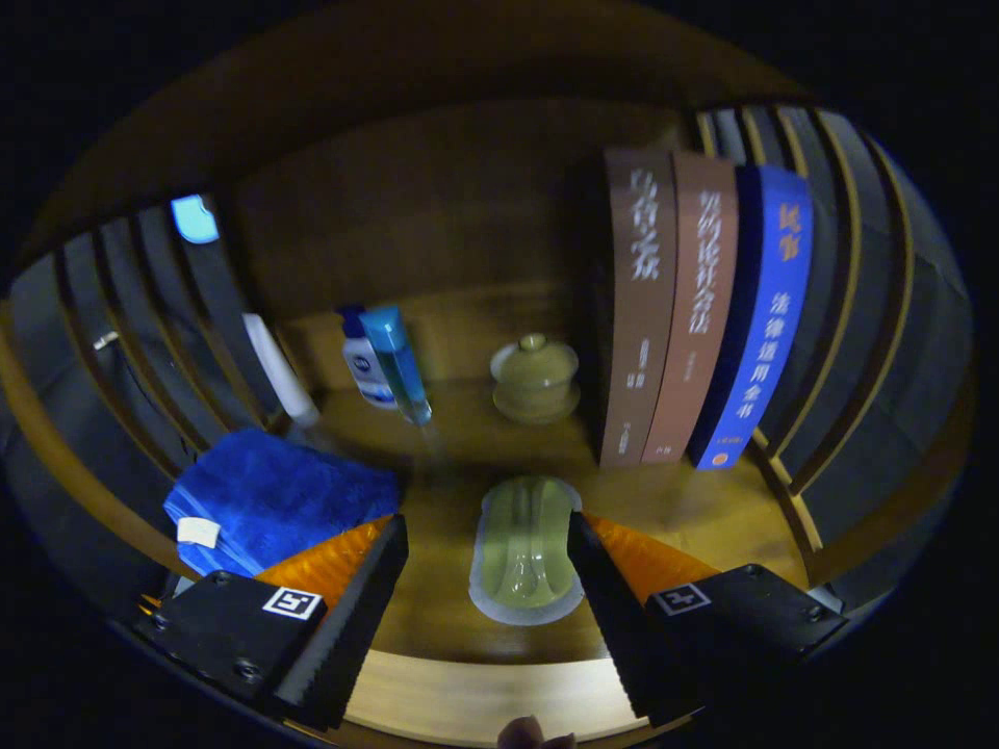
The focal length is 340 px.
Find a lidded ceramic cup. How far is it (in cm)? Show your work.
Pixel: (535, 380)
Edge pixels: (493, 379), (573, 379)
Apparent size = 573 − 493 = 80 px
Actual size ≈ 7.2 cm
Distance = focal length × actual size ÷ apparent size = 340 × 7.2 ÷ 80 = 30.6 cm
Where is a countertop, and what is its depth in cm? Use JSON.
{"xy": [710, 520], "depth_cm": 20.3}
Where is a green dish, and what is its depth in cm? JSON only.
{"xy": [524, 549], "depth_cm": 16.6}
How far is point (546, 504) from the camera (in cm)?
19.7
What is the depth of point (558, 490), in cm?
21.3
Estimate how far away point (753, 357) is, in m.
0.166
